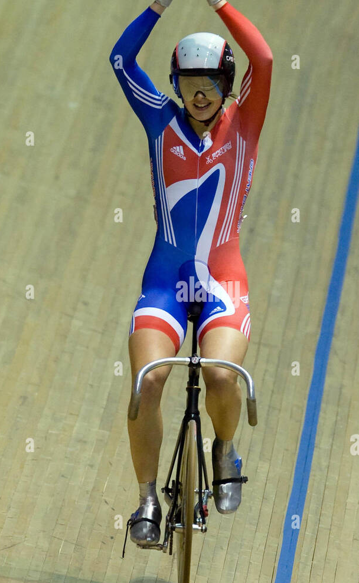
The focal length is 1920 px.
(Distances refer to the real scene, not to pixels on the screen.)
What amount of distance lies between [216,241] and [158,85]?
5578 mm

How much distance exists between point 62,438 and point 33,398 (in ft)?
1.22

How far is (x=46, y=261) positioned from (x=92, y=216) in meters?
0.67

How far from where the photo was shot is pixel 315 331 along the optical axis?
1070cm

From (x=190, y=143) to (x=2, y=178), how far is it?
437 cm

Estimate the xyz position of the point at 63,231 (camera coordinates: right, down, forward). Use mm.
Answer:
(-661, -340, 10963)

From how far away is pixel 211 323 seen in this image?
671 centimetres

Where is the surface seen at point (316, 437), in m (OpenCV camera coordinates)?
(0.69, 0.74, 9.63)

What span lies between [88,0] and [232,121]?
5.92 m

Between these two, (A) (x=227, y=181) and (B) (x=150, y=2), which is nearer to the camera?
(A) (x=227, y=181)

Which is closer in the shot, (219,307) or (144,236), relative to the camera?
(219,307)

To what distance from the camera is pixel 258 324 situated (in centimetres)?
1062

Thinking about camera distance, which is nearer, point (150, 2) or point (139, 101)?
point (139, 101)

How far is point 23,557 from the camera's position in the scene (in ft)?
26.8

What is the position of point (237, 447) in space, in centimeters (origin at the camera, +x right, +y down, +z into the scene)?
(29, 77, 948)

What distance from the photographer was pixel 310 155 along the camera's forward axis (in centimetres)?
1252

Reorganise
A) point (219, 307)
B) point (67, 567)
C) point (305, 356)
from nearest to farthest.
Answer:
point (219, 307) → point (67, 567) → point (305, 356)

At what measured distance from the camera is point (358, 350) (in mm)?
10546

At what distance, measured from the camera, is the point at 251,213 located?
1175 cm

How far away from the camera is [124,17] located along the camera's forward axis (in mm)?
12746

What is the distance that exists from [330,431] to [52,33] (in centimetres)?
385

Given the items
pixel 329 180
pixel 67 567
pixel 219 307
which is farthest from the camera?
pixel 329 180

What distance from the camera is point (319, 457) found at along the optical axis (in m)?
9.44
